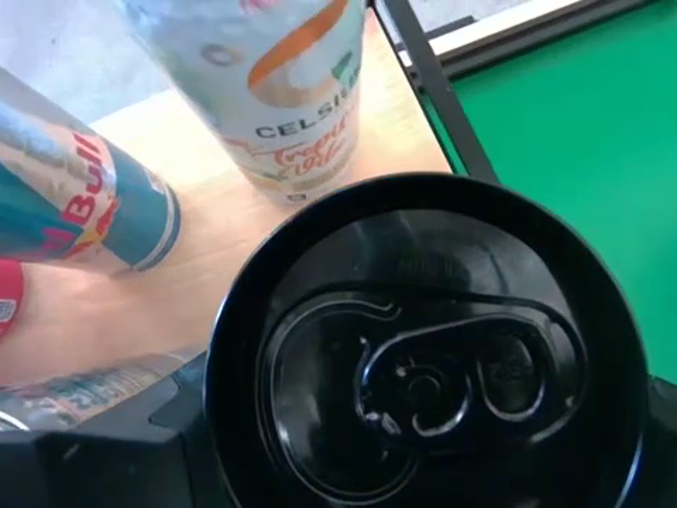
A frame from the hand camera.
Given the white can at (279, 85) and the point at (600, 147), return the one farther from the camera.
point at (600, 147)

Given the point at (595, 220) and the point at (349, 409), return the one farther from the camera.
point at (595, 220)

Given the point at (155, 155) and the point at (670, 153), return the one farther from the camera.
point at (670, 153)

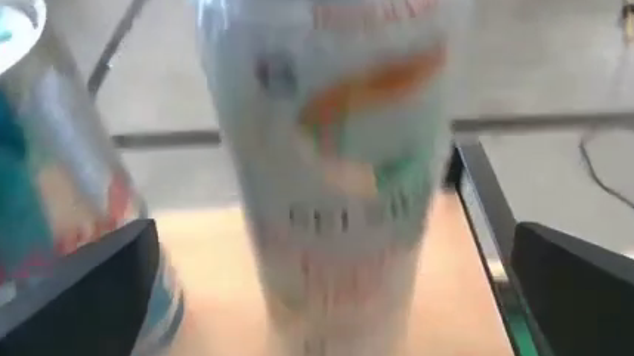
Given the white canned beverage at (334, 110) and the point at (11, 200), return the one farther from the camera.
point at (11, 200)

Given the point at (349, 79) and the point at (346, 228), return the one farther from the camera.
point at (346, 228)

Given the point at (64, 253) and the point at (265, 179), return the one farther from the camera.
point at (64, 253)

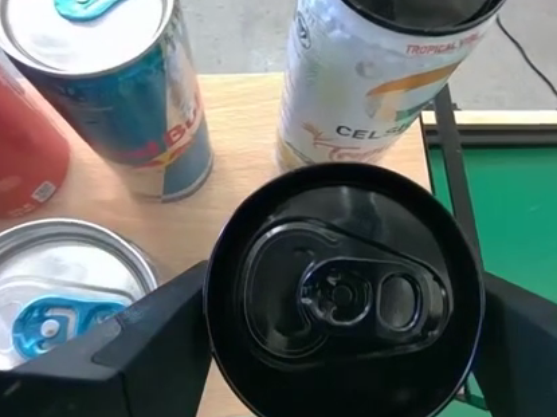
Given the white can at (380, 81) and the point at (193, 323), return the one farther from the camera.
white can at (380, 81)

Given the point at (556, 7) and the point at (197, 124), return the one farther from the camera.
point at (556, 7)

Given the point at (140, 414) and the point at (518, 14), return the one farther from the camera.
point at (518, 14)

